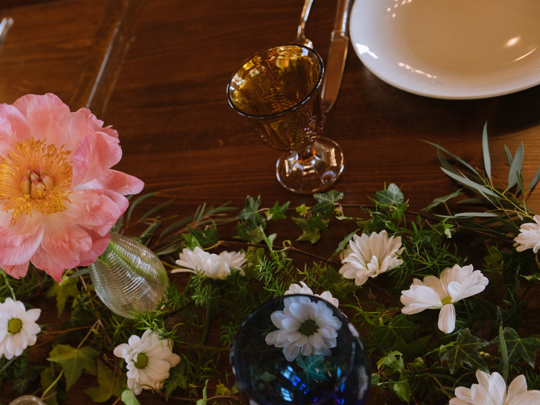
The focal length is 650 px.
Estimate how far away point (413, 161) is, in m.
0.575
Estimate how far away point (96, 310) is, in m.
0.594
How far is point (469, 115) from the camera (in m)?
0.580
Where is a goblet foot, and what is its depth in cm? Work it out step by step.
Position in the image: (311, 167)
Edge pixels: (279, 181), (343, 154)
Apparent size = √((343 - 279)² + (181 - 154)²) = 69 px
True size ≈ 6.4 cm
Depth = focal length × true size / apparent size = 650 × 6.4 / 69 = 60.3 cm
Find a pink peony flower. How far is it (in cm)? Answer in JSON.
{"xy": [35, 187], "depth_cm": 45.1}
